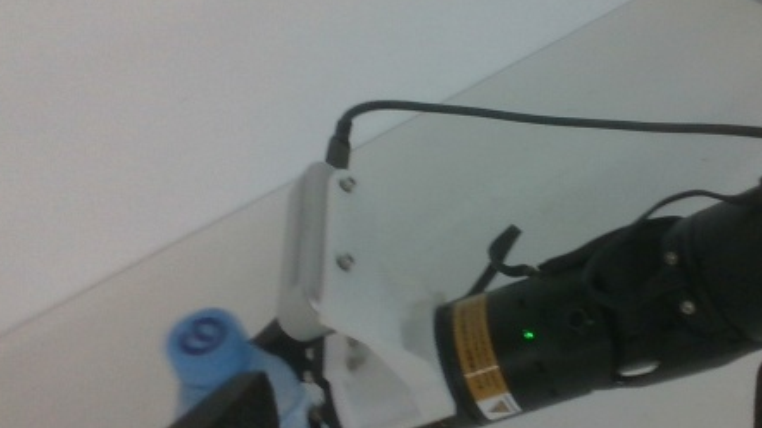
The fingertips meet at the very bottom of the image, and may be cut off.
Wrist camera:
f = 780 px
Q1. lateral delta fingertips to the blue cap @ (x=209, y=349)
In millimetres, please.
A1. left by 123 mm

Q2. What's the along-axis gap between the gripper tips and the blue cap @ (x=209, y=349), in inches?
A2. roughly 7.3 in

